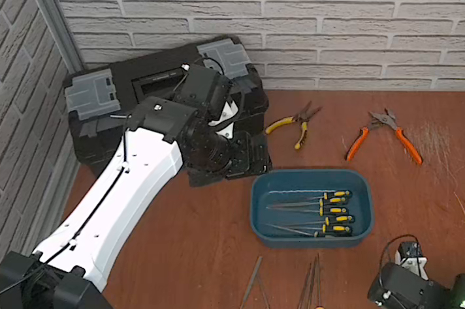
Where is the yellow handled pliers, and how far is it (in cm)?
(304, 115), 117.3 cm
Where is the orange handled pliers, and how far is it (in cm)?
(377, 120), 116.3 cm
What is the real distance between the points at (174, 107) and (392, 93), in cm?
77.6
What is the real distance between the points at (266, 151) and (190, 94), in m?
0.162
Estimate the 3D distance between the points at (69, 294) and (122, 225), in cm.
8.7
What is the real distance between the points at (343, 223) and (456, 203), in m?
0.258
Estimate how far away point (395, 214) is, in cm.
100.7
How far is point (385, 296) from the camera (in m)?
0.610
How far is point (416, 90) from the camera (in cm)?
125.2
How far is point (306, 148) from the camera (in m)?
1.119
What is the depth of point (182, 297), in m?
0.893
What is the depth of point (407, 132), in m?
1.149
